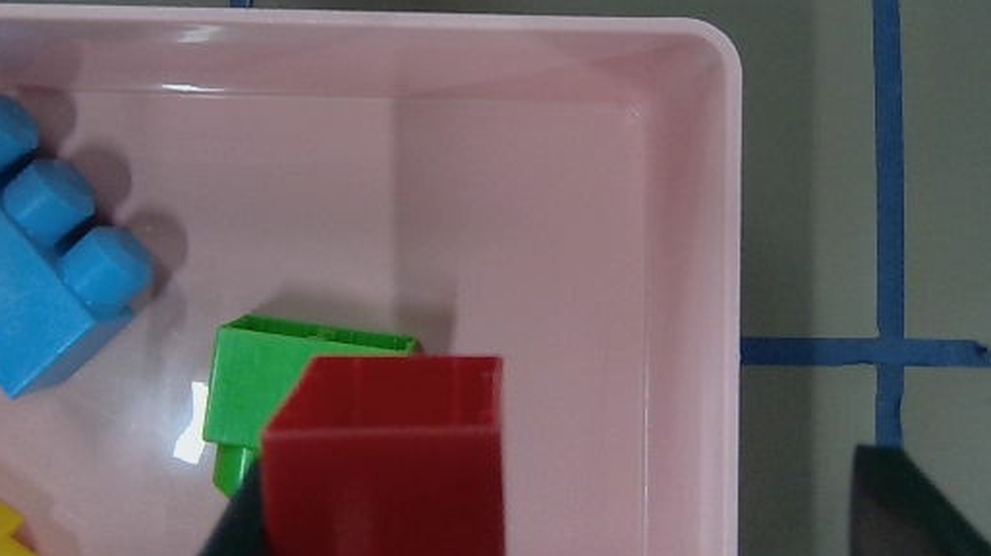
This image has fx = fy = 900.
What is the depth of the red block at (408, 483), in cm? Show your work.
Physical size ~ 3.2 cm
Edges: (263, 483), (501, 483)
Size in the image = 501 - 263 = 238 px
Distance from the camera = focal length * physical size / size in the image = 900 * 3.2 / 238 = 12.1 cm
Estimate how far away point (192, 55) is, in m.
0.276
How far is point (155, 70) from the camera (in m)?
0.301
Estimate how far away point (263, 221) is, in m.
0.331
